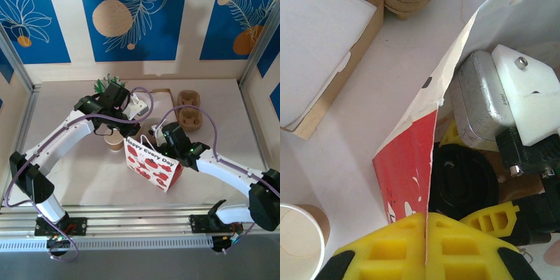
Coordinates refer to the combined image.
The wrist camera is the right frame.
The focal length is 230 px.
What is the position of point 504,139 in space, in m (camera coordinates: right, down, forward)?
(0.033, 0.000, 0.090)

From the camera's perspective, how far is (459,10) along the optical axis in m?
0.38

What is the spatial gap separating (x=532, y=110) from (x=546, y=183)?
0.214 feet

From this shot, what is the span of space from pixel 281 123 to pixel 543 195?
279 millimetres

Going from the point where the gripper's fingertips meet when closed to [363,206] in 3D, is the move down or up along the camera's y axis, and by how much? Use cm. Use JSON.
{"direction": "down", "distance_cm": 5.5}

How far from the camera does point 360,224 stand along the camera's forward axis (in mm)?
304

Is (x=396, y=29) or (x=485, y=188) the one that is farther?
(x=396, y=29)

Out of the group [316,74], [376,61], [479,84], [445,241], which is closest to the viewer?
[445,241]

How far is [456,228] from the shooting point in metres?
0.08

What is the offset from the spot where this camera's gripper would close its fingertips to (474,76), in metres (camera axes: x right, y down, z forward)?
(0.021, -0.062, 0.004)

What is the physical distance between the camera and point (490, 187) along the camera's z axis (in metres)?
0.20

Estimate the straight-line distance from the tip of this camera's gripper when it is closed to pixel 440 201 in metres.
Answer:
0.11

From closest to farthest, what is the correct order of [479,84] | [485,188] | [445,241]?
[445,241], [479,84], [485,188]

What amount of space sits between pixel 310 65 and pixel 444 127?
203mm

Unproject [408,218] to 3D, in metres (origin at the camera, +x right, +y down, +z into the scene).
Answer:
(-0.004, 0.029, 0.085)

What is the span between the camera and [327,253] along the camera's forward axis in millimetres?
292

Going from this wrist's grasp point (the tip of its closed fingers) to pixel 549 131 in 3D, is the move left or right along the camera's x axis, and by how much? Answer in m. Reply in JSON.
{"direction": "right", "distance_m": 0.043}

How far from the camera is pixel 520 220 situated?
0.13 m

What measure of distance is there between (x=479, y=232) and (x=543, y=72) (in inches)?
3.26

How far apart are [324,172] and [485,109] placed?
272 millimetres

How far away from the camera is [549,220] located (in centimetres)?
12.2

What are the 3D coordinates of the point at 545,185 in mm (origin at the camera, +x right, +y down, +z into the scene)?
(71, 26, 128)

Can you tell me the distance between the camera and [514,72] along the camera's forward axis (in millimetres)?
96

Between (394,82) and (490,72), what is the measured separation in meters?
0.26

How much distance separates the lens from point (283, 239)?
285 mm

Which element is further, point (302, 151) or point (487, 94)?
point (302, 151)

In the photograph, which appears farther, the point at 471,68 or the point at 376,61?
the point at 376,61
